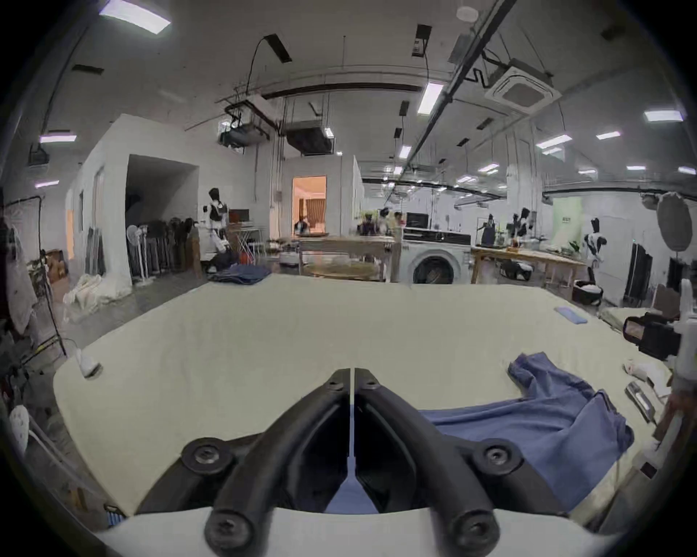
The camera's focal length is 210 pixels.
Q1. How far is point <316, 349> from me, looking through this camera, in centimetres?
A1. 48

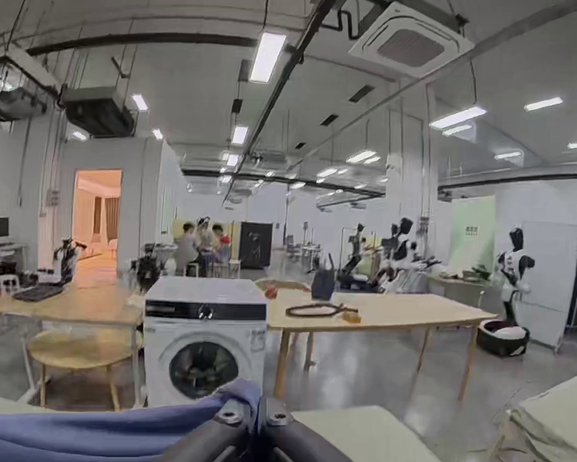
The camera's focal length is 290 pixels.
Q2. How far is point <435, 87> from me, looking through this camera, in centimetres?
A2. 633

